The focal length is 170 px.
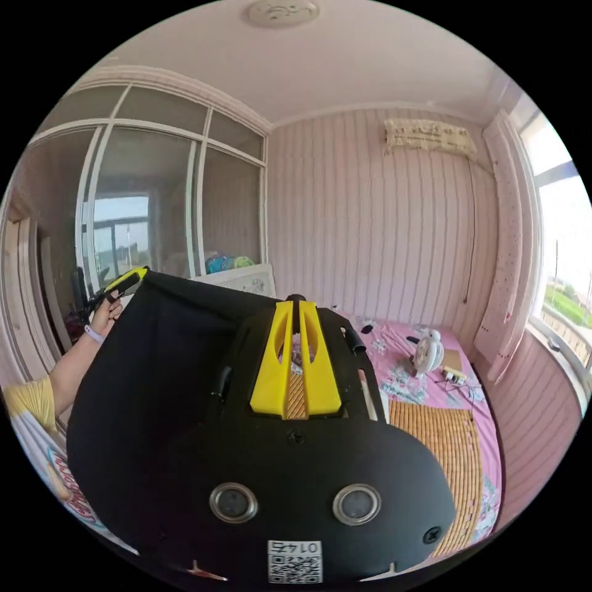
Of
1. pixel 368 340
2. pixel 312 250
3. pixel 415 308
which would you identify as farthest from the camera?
pixel 312 250

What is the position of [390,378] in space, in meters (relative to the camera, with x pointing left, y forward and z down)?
(-0.557, 0.853, 0.446)

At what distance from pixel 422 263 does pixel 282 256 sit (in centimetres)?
156.9

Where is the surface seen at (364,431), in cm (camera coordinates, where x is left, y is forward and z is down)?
(-2.3, 4.4, 4.2)

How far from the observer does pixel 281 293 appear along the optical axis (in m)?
2.243

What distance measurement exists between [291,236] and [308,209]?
0.365 metres

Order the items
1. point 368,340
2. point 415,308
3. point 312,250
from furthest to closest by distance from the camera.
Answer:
point 312,250, point 415,308, point 368,340

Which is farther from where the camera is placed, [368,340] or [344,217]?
[344,217]

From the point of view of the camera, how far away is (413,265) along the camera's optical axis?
4.738 ft

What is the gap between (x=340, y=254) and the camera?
177.4 cm

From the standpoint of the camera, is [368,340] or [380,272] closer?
[368,340]

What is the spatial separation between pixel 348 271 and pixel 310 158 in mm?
1370

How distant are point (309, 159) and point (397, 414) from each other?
2.365 metres

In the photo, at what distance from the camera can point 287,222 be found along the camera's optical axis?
1935 millimetres

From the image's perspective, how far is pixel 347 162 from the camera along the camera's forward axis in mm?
1434

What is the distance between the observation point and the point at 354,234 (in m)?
1.644

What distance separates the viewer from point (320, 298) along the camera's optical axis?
205.2cm

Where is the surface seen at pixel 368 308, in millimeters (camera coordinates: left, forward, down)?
(-814, 1780, 79)

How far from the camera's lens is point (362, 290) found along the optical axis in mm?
1764

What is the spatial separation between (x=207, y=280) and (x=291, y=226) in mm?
1156

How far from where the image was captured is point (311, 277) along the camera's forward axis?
6.619ft

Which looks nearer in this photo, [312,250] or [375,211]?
[375,211]

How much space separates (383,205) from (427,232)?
0.505 meters
